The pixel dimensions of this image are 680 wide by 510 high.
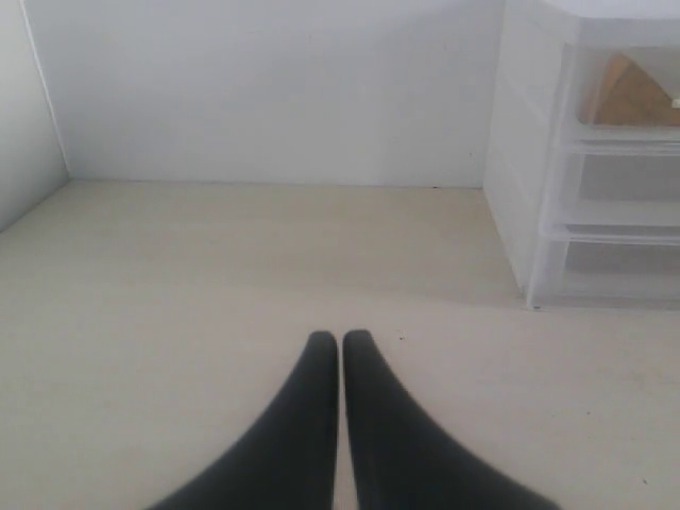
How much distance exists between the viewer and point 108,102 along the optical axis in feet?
2.263

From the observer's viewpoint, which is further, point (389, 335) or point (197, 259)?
point (197, 259)

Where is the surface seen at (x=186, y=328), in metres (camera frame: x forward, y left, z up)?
(0.449, 0.129, -0.084)

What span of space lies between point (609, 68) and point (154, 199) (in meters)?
0.539

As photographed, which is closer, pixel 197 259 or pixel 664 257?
pixel 664 257

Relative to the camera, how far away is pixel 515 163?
0.511 metres

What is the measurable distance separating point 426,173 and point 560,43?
30.2 cm

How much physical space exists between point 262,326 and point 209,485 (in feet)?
1.283

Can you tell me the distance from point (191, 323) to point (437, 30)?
1.364 feet

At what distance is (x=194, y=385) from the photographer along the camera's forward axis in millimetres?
390

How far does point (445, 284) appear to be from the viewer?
0.496 metres

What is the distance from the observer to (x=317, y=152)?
68.6 centimetres

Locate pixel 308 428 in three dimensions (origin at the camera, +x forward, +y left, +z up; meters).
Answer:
(0.077, 0.004, -0.029)

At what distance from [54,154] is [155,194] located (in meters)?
0.155

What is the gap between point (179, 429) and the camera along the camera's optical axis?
35.4cm

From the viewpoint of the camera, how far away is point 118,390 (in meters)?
0.387

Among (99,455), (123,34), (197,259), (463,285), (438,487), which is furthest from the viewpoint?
(123,34)

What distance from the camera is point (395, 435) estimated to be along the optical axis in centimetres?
7.4

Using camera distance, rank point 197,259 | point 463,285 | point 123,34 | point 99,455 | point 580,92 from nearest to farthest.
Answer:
point 99,455, point 580,92, point 463,285, point 197,259, point 123,34

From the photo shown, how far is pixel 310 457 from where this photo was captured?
2.72 inches

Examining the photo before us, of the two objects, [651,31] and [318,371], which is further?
[651,31]

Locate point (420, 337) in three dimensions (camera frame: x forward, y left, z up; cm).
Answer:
(43.0, -6.8, -8.7)

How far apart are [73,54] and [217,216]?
0.277m
